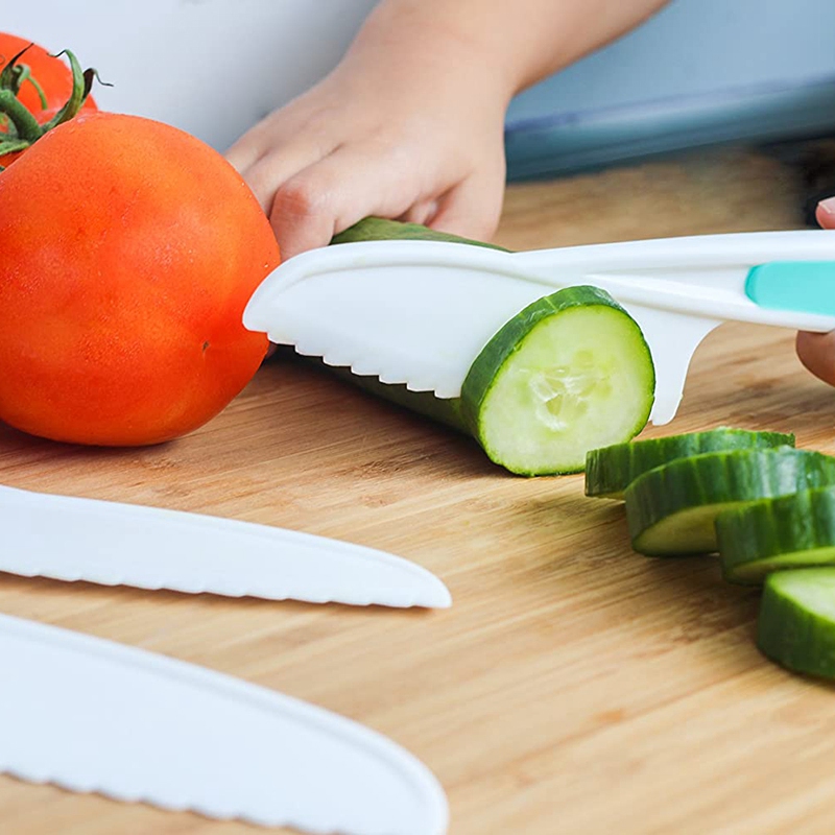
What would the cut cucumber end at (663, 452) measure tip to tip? about 1.7 in
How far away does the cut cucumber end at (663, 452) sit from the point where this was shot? about 15.9 in
